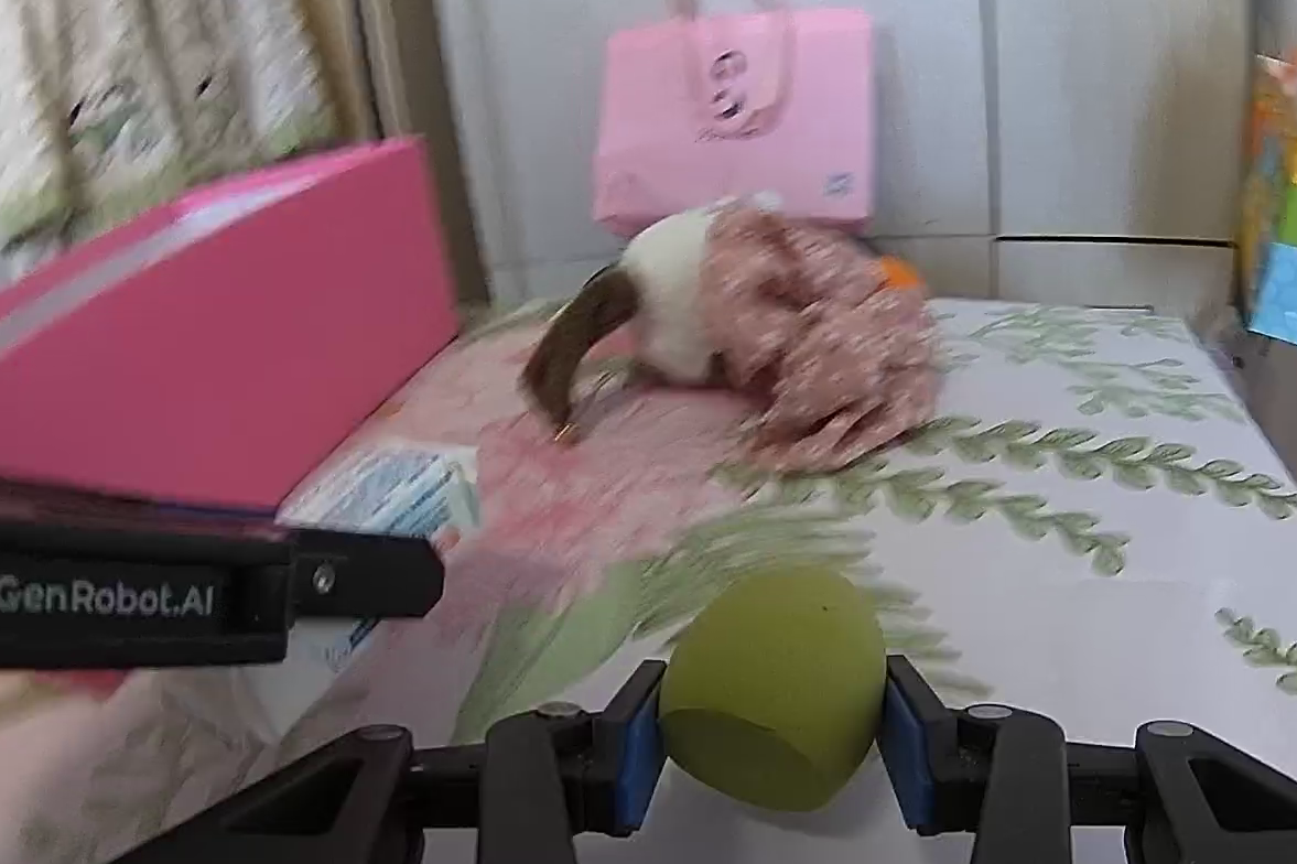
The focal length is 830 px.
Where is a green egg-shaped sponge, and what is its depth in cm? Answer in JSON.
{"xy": [773, 686], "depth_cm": 11.9}
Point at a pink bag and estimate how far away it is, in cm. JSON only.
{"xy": [760, 104], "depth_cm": 83.5}
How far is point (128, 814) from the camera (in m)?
0.155
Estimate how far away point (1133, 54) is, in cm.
83.7
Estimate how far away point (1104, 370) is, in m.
0.328
